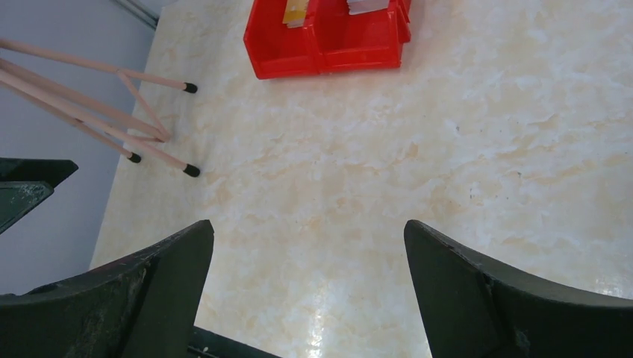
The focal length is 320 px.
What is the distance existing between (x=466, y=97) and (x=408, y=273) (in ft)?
0.718

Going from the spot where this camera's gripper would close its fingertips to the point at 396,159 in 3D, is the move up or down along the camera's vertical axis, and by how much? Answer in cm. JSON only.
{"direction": "up", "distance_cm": 4.8}

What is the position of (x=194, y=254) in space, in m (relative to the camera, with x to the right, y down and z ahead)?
(-0.047, 0.028, 0.123)

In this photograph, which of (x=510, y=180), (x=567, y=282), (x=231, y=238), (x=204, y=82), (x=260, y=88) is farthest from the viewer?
(x=204, y=82)

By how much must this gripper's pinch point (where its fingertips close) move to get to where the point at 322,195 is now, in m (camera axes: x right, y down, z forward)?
(0.011, -0.001, 0.300)

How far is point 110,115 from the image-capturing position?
0.532m

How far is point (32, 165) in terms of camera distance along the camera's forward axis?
32.6 centimetres

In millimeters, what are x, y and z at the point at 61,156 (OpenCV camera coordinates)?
(-550, -54, 687)

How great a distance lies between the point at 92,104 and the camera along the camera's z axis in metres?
0.499

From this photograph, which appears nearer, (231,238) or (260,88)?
(231,238)

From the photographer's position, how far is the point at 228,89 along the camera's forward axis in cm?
61.0

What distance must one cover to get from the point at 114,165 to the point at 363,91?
2.124 feet

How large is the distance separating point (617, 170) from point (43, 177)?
56.5 centimetres

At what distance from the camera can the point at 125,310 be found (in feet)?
0.257

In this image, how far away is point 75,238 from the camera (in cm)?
71.2

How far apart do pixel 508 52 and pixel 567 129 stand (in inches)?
4.46

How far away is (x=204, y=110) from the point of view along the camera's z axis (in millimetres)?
629

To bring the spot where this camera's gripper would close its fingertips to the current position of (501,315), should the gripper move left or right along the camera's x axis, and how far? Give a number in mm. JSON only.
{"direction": "right", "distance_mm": 46}

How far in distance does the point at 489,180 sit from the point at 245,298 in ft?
1.175

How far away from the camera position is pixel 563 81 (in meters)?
0.337

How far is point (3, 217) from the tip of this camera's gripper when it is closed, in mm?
263

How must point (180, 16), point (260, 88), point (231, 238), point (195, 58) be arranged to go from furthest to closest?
1. point (180, 16)
2. point (195, 58)
3. point (260, 88)
4. point (231, 238)

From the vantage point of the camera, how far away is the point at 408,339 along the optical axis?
0.348 metres

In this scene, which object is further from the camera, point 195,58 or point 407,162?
point 195,58

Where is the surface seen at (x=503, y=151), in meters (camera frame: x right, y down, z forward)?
(0.203, -0.033, 0.349)

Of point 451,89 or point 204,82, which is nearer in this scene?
point 451,89

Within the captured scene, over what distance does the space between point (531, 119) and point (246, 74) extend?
1.502 feet
